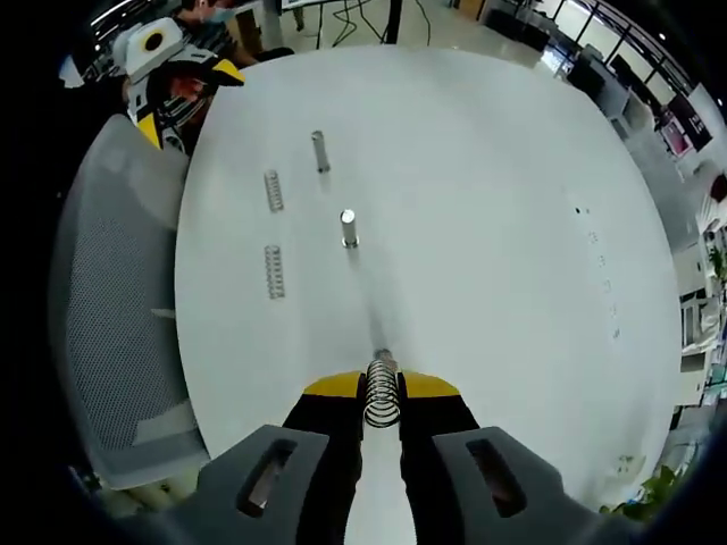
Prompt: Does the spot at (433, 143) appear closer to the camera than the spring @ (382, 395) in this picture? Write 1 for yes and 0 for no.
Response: 0

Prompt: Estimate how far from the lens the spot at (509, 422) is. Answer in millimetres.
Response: 192mm

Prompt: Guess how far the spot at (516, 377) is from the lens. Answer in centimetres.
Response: 20.7cm

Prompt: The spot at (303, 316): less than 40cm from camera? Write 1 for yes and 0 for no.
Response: 1

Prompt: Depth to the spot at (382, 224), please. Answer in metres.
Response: 0.245m

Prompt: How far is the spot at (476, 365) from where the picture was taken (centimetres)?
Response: 21.0cm

